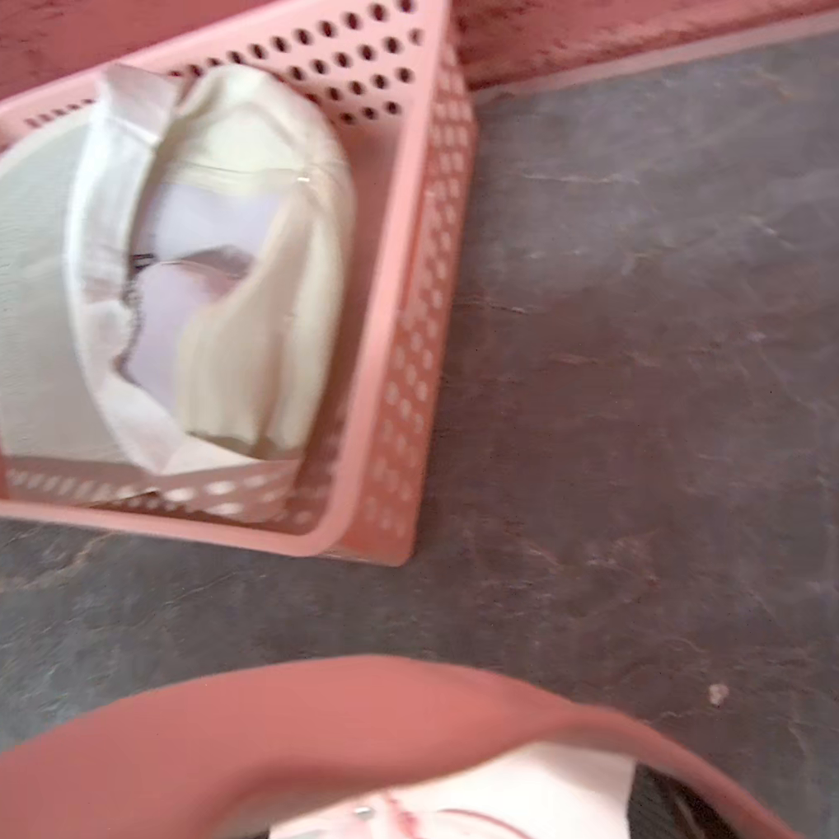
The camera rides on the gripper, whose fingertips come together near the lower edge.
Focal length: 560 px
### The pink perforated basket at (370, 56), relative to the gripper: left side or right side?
left

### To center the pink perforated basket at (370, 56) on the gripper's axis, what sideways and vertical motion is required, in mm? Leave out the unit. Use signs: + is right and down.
[-40, -146]

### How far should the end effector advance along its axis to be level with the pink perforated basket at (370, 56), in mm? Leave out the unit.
294

